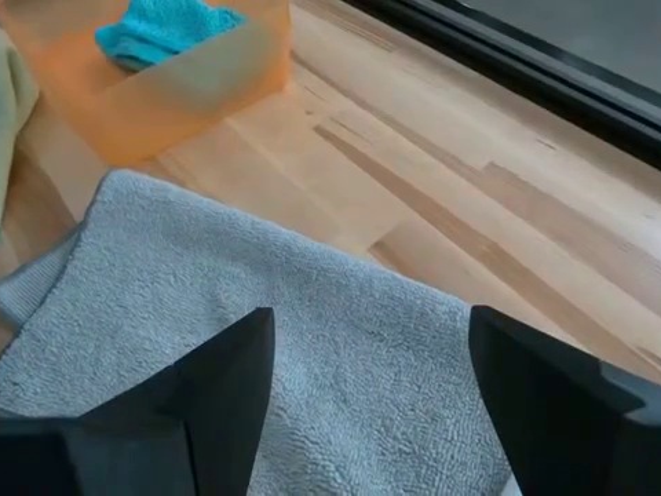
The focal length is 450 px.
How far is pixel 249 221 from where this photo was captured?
0.987 feet

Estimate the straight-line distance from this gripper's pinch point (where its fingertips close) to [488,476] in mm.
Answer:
145

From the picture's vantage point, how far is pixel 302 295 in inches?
10.61

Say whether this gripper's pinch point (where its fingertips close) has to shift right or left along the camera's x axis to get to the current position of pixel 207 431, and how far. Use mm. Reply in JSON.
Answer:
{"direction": "left", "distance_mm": 29}

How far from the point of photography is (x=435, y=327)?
0.249 metres

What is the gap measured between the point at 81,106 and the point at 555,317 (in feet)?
1.053

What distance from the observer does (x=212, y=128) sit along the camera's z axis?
36.7 cm

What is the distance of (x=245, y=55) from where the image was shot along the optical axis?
0.343m

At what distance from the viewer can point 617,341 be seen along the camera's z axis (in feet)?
0.775

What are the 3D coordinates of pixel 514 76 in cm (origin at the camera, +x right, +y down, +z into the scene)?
(14.8, -13.8, 35.7)

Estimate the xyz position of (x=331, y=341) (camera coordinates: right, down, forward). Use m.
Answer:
(0.000, 0.053, 0.252)

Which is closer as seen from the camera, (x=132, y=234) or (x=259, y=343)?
(x=259, y=343)

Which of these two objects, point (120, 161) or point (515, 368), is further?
point (120, 161)

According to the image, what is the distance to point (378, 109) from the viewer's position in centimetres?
36.2

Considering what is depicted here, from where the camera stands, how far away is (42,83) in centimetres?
35.6

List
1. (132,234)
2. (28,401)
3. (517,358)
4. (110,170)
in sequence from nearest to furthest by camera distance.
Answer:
(517,358), (28,401), (132,234), (110,170)

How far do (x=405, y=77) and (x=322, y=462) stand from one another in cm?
30.8

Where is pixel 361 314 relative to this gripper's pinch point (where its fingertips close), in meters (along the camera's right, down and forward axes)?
(0.007, 0.020, 0.149)

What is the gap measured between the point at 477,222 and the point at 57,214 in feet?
0.980

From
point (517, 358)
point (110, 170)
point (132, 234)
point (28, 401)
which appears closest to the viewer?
point (517, 358)

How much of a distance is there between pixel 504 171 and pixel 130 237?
26.4cm

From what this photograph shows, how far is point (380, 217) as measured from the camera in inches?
11.78

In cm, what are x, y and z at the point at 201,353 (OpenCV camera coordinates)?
(-2.3, 1.9, 7.8)

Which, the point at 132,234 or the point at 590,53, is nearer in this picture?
the point at 132,234

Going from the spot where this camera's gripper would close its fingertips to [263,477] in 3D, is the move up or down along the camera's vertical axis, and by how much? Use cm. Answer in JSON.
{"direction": "down", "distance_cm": 9.2}

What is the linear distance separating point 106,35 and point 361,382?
0.386 meters

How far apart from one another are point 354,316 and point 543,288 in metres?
0.111
